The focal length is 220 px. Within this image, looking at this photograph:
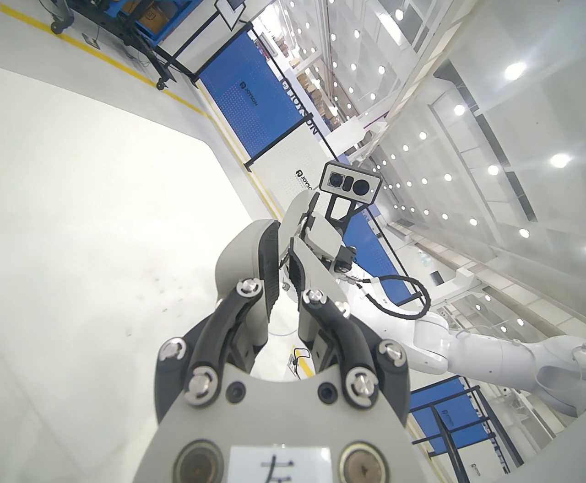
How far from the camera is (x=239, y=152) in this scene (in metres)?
3.17

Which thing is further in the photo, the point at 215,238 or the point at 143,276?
the point at 215,238

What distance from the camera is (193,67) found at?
2837mm

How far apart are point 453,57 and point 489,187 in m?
3.04

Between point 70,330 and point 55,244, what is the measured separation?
8.5 centimetres

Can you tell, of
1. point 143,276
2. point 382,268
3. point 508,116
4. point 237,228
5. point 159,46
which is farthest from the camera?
point 508,116

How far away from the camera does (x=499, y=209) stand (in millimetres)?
5017

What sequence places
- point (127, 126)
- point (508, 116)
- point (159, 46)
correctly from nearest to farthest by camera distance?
point (127, 126), point (159, 46), point (508, 116)

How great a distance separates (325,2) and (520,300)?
9408mm

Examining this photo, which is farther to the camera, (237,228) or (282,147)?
(282,147)

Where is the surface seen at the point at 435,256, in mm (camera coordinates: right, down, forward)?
(4405, 427, 6258)

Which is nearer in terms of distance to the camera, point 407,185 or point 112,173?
point 112,173

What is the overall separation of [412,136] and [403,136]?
0.31 m

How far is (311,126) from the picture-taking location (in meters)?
2.87

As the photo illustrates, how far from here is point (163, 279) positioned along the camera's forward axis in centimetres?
29.3

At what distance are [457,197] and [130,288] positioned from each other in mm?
7643

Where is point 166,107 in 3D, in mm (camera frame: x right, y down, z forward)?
(-1100, -1251, 1976)

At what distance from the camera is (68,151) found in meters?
0.25

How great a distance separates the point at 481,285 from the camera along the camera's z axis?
5595 millimetres

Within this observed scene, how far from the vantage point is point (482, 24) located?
3.36m

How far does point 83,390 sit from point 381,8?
25.443 ft

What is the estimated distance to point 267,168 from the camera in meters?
3.16

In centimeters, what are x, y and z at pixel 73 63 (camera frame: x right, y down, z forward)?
(-128.9, -109.1, 118.6)
